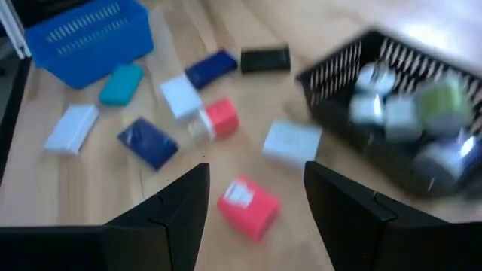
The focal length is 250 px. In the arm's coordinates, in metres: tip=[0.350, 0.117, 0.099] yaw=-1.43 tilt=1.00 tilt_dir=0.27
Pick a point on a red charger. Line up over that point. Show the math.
Red charger: pixel (248, 206)
Spot straight below the gripper: (281, 237)
Offset right in the picture ~ -0.021 m
Offset up in the picture ~ 0.015 m
Picture right, in the arm's axes = (cos(yaw), sin(yaw)) = (cos(-1.43), sin(-1.43)) = (0.140, -0.990)
Picture up, in the arm's axes = (-sin(yaw), cos(yaw)) = (0.990, 0.140)
Move = offset right * picture right + offset up * picture up = -0.021 * (0.140, -0.990) + 0.015 * (0.990, 0.140) = (0.012, 0.023) m
Target = tip + move = (0.350, 0.117) + (0.012, 0.023) = (0.362, 0.140) m
Length of the move = sqrt(0.012**2 + 0.023**2) = 0.026 m
Lined up before the move (within 0.02 m)? 0.026 >= 0.02, so no
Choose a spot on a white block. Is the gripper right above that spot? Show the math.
White block: pixel (64, 142)
Spot straight below the gripper: (281, 237)
Offset right in the picture ~ -0.224 m
Offset up in the picture ~ 0.100 m
Picture right, in the arm's axes = (cos(yaw), sin(yaw)) = (cos(-1.43), sin(-1.43)) = (0.140, -0.990)
Picture up, in the arm's axes = (-sin(yaw), cos(yaw)) = (0.990, 0.140)
Move = offset right * picture right + offset up * picture up = -0.224 * (0.140, -0.990) + 0.100 * (0.990, 0.140) = (0.068, 0.236) m
Target = tip + move = (0.350, 0.117) + (0.068, 0.236) = (0.418, 0.353) m
Length of the move = sqrt(0.068**2 + 0.236**2) = 0.246 m
Lined up (within 0.02 m)? 0.246 >= 0.02, so no
